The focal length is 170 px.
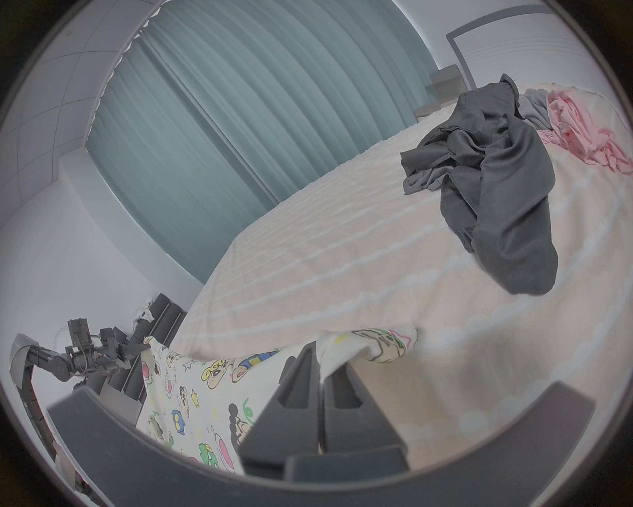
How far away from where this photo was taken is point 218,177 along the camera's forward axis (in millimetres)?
1258

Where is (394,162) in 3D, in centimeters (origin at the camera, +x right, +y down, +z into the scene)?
(25.2, -29.4, 48.2)

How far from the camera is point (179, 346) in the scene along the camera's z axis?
0.469m

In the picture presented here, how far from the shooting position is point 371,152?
2.444 ft

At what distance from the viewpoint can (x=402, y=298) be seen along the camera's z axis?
181mm

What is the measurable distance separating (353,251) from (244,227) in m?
1.491

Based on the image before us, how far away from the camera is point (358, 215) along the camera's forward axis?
37.8cm

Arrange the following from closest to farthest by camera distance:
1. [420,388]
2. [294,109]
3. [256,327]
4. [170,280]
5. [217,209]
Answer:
[420,388] < [256,327] < [294,109] < [217,209] < [170,280]

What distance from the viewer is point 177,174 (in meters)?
1.210

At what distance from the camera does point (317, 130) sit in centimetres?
105.7

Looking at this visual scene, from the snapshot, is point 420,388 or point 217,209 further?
point 217,209

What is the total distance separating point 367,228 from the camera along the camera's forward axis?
322mm

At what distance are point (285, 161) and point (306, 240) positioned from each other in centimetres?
101.9

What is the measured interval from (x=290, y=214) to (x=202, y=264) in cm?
180.0

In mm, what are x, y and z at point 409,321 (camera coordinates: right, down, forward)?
(96, 70, 156)

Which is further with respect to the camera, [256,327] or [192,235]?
[192,235]

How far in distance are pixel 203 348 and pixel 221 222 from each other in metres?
1.461

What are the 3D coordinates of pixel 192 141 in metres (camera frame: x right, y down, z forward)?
(-1.014, -0.921, 1.046)

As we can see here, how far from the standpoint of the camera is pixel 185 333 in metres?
0.516

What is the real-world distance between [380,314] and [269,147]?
134.5 cm

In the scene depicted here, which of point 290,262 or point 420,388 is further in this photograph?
point 290,262

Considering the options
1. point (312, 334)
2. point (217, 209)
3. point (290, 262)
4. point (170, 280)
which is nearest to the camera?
point (312, 334)

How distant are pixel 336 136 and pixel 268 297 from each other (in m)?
1.207
